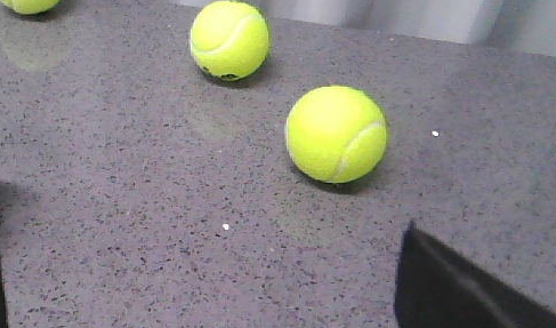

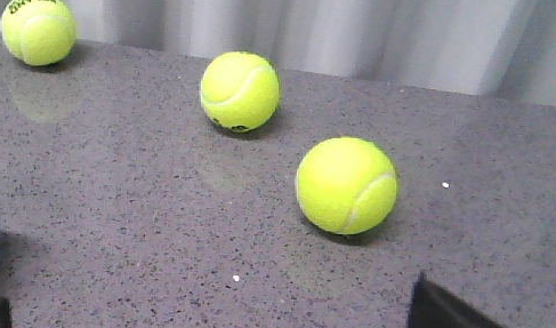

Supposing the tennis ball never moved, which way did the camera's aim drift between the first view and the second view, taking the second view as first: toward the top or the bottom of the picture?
the bottom
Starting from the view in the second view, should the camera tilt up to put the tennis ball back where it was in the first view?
no
